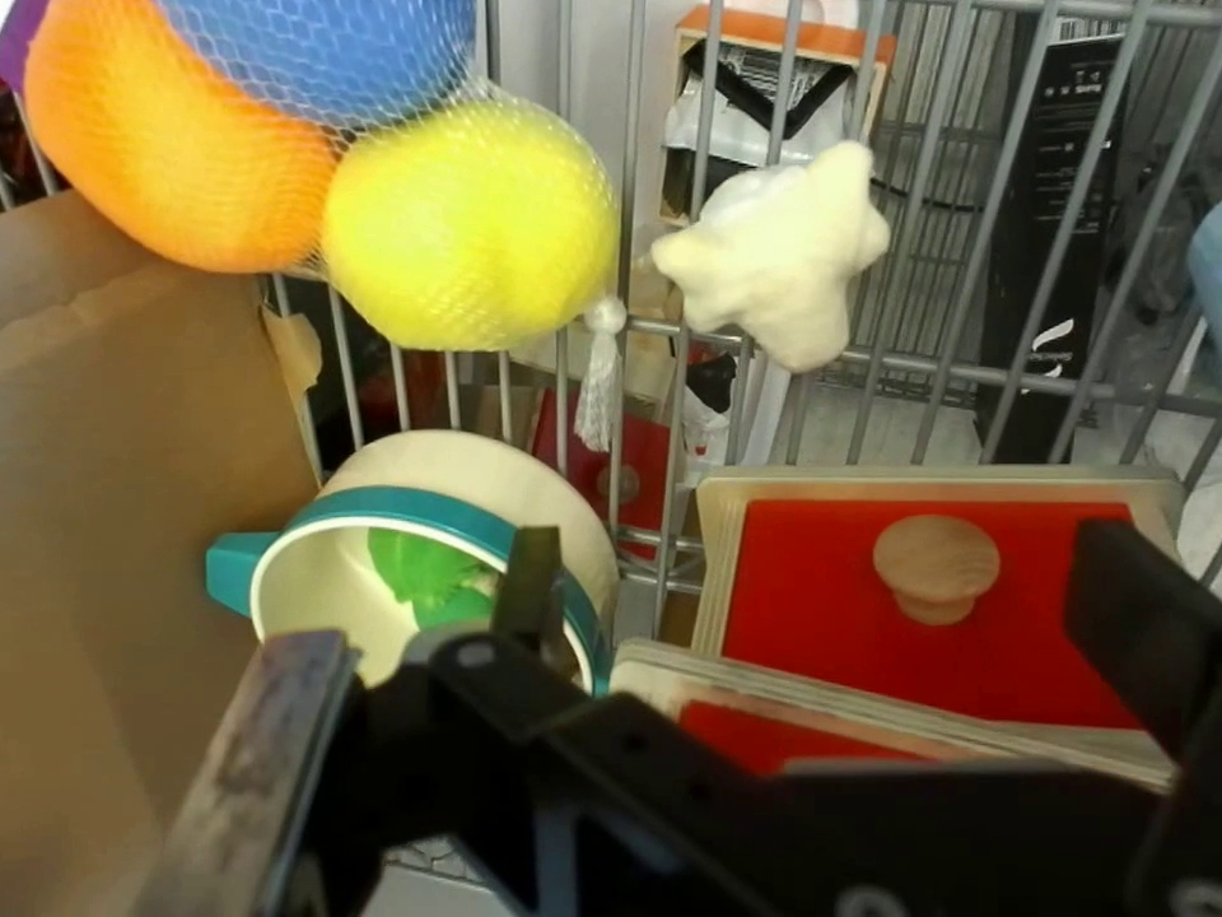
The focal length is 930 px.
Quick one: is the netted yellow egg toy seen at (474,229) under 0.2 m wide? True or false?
True
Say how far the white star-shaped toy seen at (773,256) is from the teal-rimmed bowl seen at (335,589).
0.223 m
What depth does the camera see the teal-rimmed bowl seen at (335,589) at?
0.365 m
